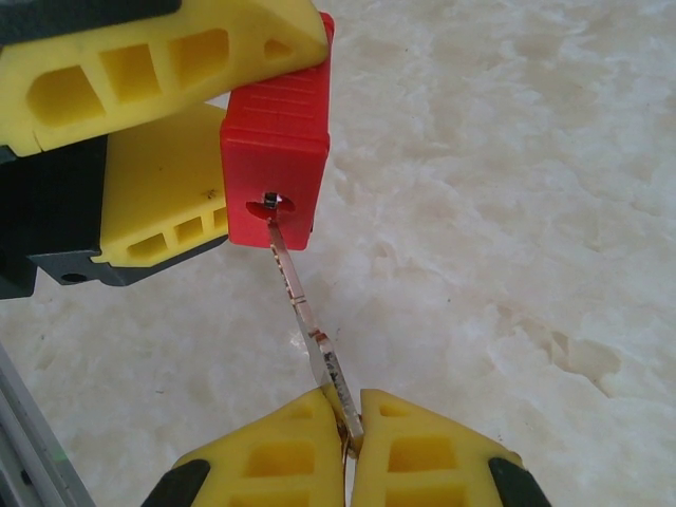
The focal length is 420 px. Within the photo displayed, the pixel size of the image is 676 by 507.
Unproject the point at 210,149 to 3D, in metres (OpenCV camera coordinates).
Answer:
(-0.036, -0.031, 0.118)

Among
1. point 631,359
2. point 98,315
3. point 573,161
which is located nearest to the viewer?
point 631,359

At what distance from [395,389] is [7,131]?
9.65 inches

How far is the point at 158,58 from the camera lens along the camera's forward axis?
2.69 inches

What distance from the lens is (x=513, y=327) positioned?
268mm

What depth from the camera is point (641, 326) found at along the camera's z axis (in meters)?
0.252

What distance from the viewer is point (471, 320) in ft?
0.907

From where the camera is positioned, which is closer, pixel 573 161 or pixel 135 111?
pixel 135 111

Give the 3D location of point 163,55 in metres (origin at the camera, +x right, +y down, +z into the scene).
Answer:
(-0.029, -0.034, 0.068)

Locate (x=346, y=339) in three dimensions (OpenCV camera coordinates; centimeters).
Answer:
(0.6, 5.7, 29.0)

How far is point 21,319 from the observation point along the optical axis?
361 millimetres

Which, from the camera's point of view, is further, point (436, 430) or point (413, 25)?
point (413, 25)

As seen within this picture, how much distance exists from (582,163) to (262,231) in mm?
296

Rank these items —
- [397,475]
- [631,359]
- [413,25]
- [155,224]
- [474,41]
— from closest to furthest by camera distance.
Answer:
[397,475], [155,224], [631,359], [474,41], [413,25]

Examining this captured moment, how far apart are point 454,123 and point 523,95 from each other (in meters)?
0.062

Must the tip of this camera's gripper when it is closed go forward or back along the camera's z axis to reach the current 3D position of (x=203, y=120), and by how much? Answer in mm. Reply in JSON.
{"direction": "forward", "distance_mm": 29}

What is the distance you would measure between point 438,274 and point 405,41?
0.825 ft

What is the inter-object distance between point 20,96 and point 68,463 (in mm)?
327

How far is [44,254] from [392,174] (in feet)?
0.905

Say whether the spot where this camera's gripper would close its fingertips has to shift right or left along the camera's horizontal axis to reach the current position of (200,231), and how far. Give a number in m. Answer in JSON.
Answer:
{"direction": "left", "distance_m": 0.041}

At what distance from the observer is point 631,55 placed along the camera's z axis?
34.1 cm

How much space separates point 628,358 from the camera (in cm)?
24.6

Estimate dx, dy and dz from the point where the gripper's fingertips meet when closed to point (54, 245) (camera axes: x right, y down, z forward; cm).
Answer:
(-7.1, -3.8, 0.9)

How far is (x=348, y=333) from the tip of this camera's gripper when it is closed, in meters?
0.199

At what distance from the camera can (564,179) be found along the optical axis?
306 mm

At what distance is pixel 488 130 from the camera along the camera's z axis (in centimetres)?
34.0

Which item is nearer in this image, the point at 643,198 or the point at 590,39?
the point at 643,198
